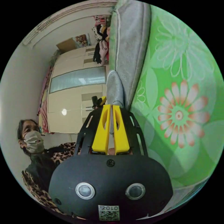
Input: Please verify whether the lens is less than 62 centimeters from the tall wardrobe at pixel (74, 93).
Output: no
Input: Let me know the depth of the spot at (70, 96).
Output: 131.8 centimeters
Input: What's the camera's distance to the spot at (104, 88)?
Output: 135.3 centimeters
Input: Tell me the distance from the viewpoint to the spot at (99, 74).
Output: 133.8 centimeters
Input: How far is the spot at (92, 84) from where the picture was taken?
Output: 133.6 centimeters
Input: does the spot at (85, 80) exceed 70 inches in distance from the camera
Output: no
